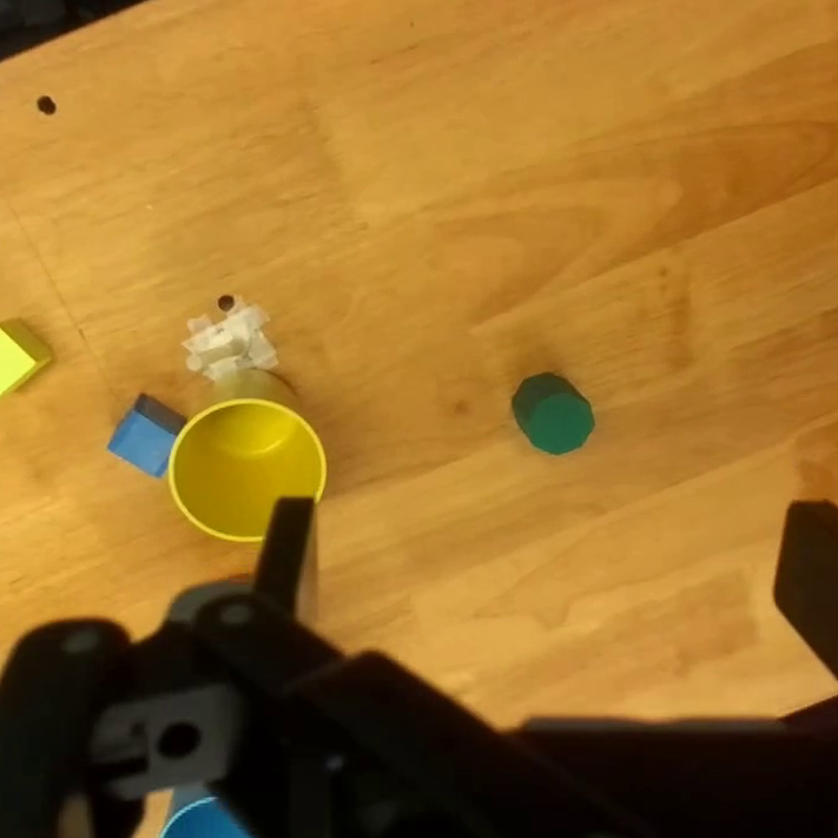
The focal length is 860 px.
Query: If the green block seen at (554, 415) were picked up and set down at the blue block seen at (144, 437), which way would it have moved across the image: left or right?
Result: left
Query: Can you confirm whether the green block seen at (554, 415) is narrower than 3 cm?
Result: Nope.
Query: Which horizontal direction does the yellow cup take toward the green block seen at (554, 415) in this image, right or left?
Result: right
